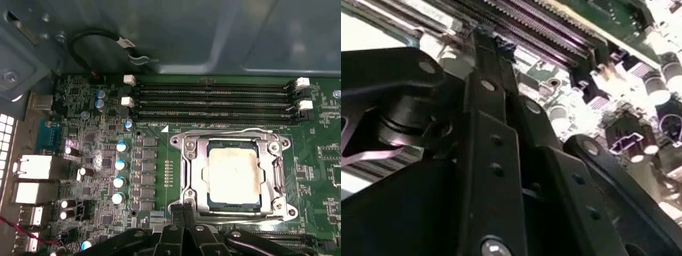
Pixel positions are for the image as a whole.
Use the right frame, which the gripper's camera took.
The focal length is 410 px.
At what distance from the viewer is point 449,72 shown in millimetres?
127

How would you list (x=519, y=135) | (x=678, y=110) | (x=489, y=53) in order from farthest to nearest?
(x=678, y=110) > (x=489, y=53) > (x=519, y=135)

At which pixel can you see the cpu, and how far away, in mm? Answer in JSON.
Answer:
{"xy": [345, 30], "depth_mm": 145}

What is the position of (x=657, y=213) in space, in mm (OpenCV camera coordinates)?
(35, 20, 107)

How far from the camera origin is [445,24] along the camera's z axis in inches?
5.92

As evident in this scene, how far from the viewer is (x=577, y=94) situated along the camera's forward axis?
0.182 m

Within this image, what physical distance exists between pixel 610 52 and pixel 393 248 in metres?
0.110

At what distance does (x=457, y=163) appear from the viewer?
8.5cm

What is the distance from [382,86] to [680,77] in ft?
0.383

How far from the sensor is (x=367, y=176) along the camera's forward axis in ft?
0.750

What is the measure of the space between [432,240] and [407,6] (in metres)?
0.100

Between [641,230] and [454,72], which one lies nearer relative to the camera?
[641,230]

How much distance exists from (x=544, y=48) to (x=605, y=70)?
0.93 inches

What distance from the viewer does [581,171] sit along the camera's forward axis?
0.099m

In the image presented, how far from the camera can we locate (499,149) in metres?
0.090

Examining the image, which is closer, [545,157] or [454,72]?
[545,157]

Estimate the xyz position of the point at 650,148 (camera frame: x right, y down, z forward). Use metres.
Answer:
(0.060, 0.008, 0.191)

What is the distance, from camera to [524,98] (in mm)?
128
